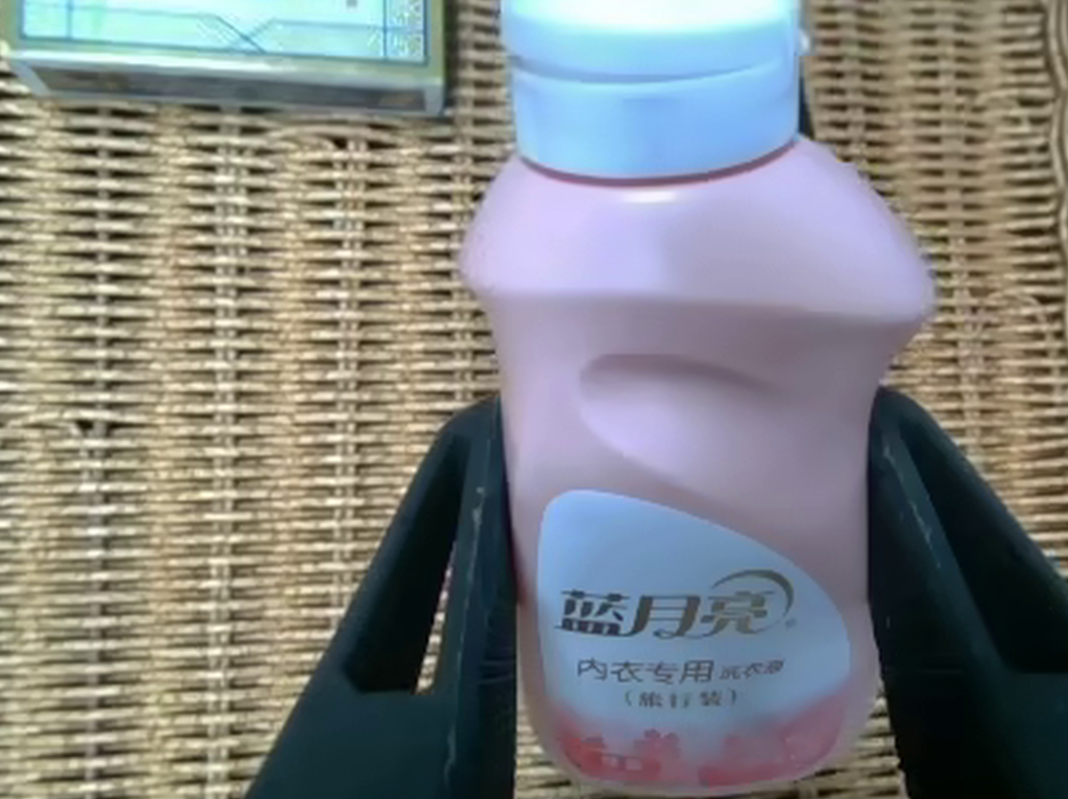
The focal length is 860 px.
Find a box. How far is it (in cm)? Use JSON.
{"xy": [254, 38], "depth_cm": 20.3}
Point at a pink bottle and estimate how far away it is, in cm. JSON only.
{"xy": [696, 275], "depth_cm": 8.1}
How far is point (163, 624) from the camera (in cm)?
20.2
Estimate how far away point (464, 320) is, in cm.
22.3
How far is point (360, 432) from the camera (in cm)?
21.6
